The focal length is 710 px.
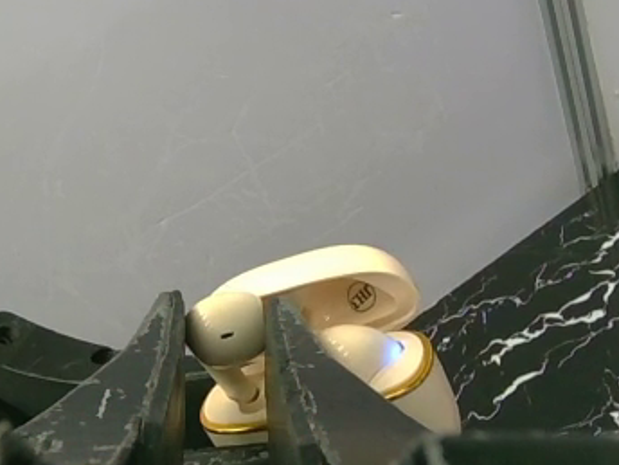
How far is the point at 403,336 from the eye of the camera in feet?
0.48

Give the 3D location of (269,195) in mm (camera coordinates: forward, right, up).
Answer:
(671, -40, 35)

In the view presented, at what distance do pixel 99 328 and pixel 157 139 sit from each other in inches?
6.95

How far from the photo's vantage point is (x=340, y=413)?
86 mm

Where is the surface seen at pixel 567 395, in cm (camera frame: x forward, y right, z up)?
(58.7, 20.5, -13.0)

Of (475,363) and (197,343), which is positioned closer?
(197,343)

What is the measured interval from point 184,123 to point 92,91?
0.09 meters

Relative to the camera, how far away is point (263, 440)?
151 mm

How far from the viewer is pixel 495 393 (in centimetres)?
61.3

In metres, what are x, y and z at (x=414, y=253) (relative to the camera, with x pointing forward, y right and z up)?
(0.775, 0.111, -0.022)

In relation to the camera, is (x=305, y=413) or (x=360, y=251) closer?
(x=305, y=413)

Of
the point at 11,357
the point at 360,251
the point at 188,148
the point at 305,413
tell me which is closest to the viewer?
the point at 305,413

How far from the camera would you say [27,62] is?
21.11 inches

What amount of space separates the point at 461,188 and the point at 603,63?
21.0 centimetres

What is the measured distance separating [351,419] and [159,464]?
0.02 meters

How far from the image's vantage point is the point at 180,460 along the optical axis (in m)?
0.11

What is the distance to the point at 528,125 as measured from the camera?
0.81m

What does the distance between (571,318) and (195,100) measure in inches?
15.34

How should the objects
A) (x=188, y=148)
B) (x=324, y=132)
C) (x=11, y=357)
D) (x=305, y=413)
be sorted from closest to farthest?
(x=305, y=413), (x=11, y=357), (x=188, y=148), (x=324, y=132)

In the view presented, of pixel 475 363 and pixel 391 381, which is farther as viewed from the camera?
pixel 475 363

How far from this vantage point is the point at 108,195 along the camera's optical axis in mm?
594

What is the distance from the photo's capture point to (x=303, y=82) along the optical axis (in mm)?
661

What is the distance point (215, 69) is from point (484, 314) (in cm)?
34.9
